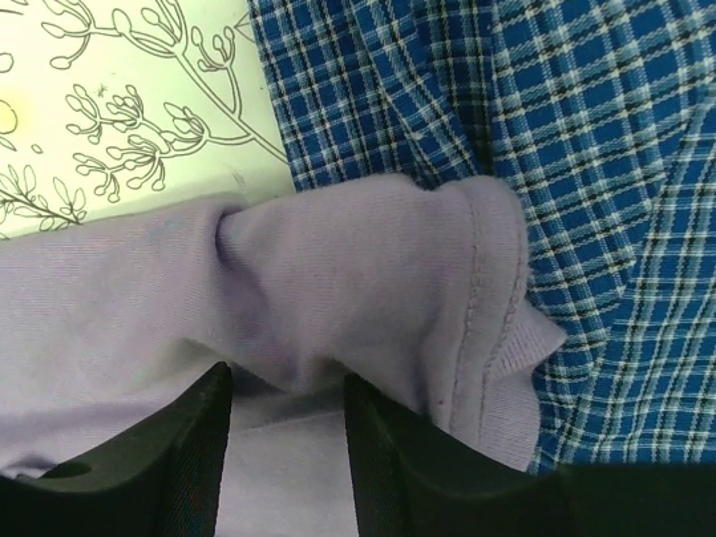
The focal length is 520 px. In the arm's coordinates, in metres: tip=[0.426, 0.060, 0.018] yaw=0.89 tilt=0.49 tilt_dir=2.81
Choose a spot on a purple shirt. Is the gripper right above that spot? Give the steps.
Purple shirt: at (65, 327)
Spot straight below the gripper: (286, 373)
Error right in the image ≈ -0.069 m
Error up in the image ≈ 0.009 m
Image right, in the arm's axes = (cos(yaw), sin(yaw)) = (cos(0.89), sin(0.89)) = (0.629, 0.777)
Image up, in the arm's axes = (-sin(yaw), cos(yaw)) = (-0.777, 0.629)
Move = error right × image right + error up × image up = -0.069 × (0.629, 0.777) + 0.009 × (-0.777, 0.629) = (-0.050, -0.048) m
Target = tip + move = (0.426, 0.060) + (-0.050, -0.048) = (0.376, 0.012) m
Distance to move = √((-0.050)² + (-0.048)²) = 0.069 m
Lined up (within 0.02 m)? 0.069 ≥ 0.02, so no
